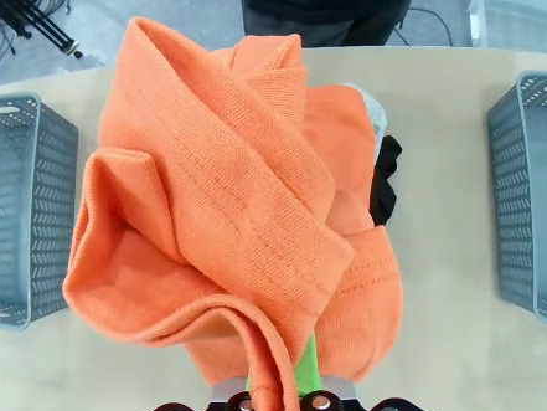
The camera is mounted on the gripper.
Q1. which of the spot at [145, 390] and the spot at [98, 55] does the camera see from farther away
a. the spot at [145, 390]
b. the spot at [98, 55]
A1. b. the spot at [98, 55]

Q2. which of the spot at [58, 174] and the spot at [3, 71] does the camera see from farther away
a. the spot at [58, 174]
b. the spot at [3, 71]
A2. b. the spot at [3, 71]

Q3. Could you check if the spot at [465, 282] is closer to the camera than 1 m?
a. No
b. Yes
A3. b. Yes

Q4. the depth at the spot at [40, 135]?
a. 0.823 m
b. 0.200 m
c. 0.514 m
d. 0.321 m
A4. c. 0.514 m

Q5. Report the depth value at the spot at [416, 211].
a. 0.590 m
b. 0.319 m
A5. a. 0.590 m

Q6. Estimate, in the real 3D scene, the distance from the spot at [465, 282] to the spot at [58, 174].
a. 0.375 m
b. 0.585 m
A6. b. 0.585 m

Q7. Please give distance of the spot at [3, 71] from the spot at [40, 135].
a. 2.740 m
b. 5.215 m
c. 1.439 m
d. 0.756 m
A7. c. 1.439 m

